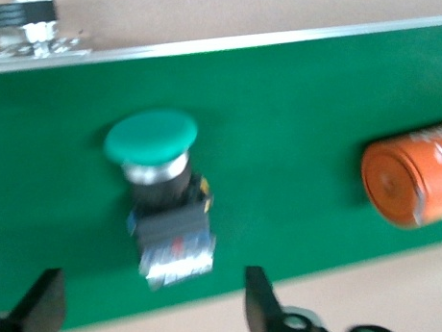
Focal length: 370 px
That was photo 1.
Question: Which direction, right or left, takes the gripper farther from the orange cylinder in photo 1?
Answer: Left

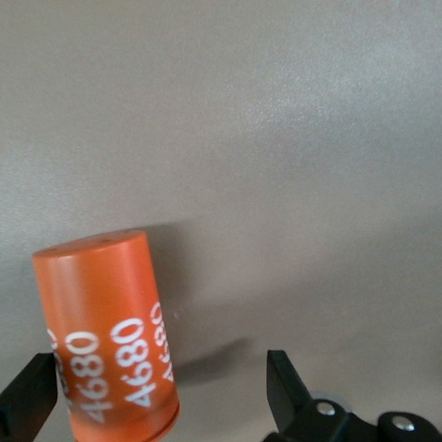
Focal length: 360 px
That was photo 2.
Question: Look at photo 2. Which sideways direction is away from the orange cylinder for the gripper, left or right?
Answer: Right

